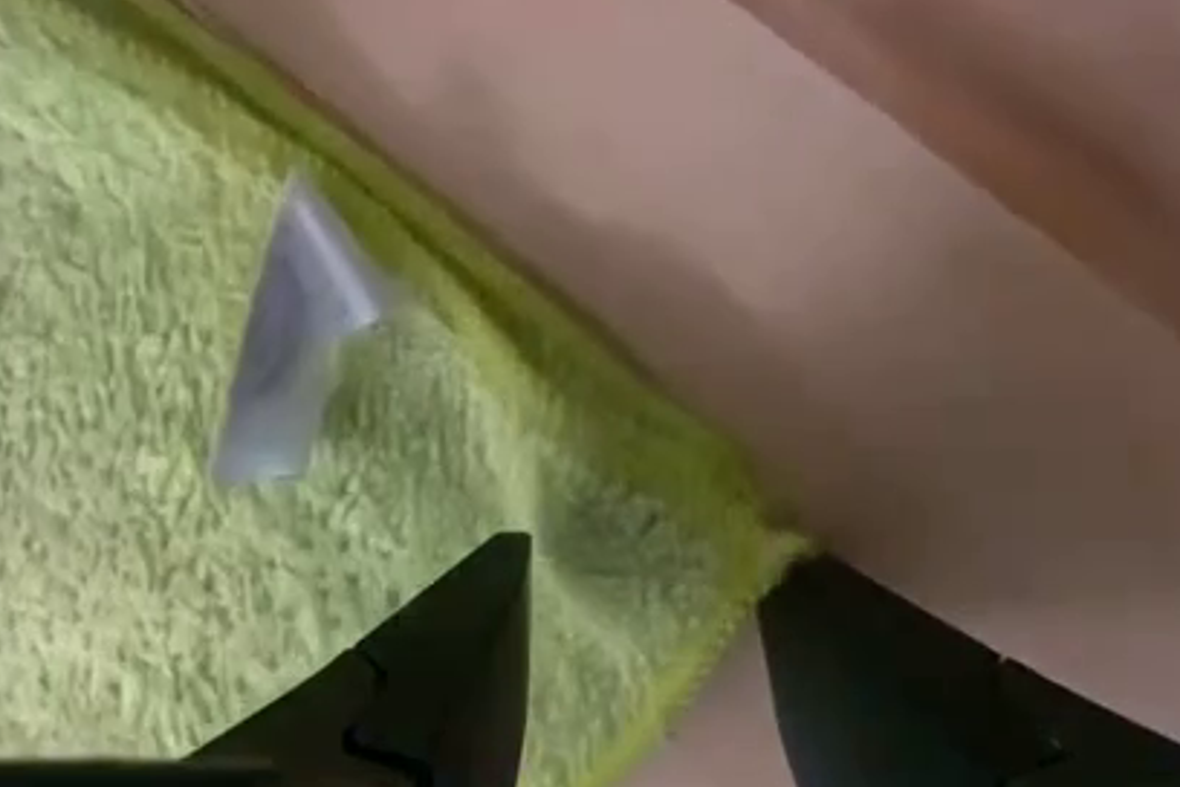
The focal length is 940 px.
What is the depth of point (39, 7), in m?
0.11
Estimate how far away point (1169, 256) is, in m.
0.07
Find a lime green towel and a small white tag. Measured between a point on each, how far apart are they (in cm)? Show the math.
Lime green towel: pixel (27, 441), depth ≈ 12.8 cm
Small white tag: pixel (290, 337), depth ≈ 11.2 cm
Offset in the image plane ≈ 4.4 cm
Depth offset = 12.8 - 11.2 = 1.6 cm
Total distance = sqrt(offset in the image plane^2 + depth offset^2) = sqrt(4.4^2 + 1.6^2) = 4.7 cm
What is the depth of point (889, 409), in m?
0.08
